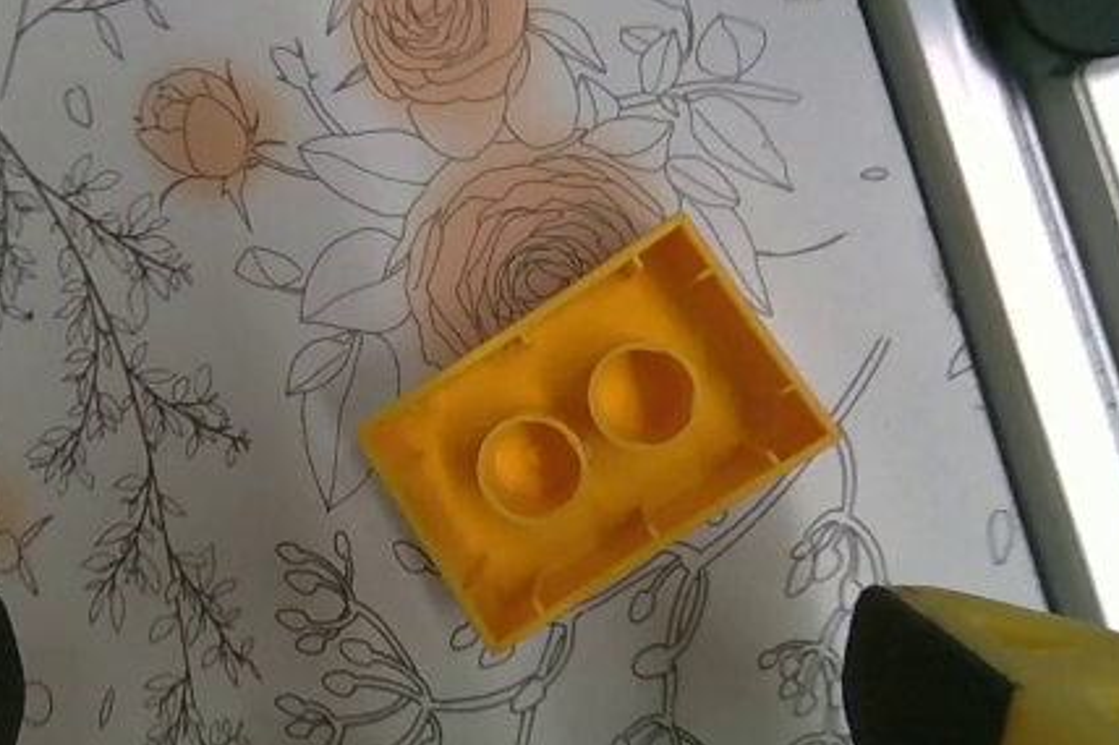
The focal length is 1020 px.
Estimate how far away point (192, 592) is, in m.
0.150
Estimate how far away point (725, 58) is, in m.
0.143
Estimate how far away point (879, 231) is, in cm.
13.7
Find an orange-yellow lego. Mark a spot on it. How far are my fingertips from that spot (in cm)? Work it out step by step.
Where the fingertips would meet: at (428, 641), depth ≈ 9.4 cm
Orange-yellow lego: at (641, 403), depth ≈ 12.3 cm
Forward = object depth - fingertip depth = 12.3 - 9.4 = 2.9 cm
Right of the fingertips ≈ 2.6 cm
Down from the fingertips ≈ -1.8 cm
Distance = sqrt(forward^2 + right^2 + down^2) = sqrt(2.9^2 + 2.6^2 + (-1.8)^2) = 4.3 cm
